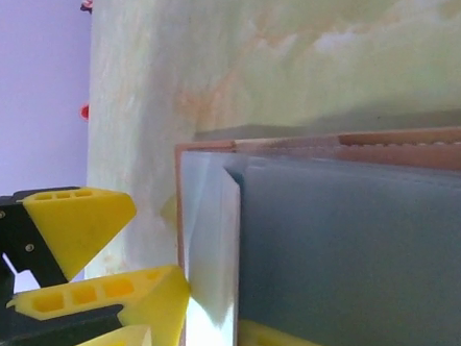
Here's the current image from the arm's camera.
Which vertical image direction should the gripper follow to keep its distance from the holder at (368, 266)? Down
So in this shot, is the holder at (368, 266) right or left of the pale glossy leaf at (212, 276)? Right
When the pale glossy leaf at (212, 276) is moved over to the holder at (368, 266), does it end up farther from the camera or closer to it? Closer
